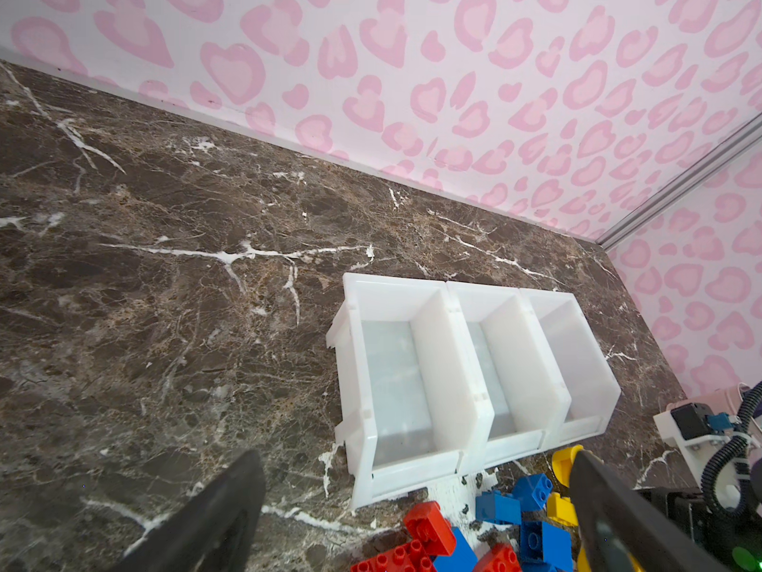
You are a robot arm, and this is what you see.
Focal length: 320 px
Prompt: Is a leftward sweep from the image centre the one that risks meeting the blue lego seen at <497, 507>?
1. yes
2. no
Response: 2

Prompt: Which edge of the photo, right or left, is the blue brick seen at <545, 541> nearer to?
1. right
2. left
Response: 1

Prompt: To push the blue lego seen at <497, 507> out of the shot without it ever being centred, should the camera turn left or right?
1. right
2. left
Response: 2

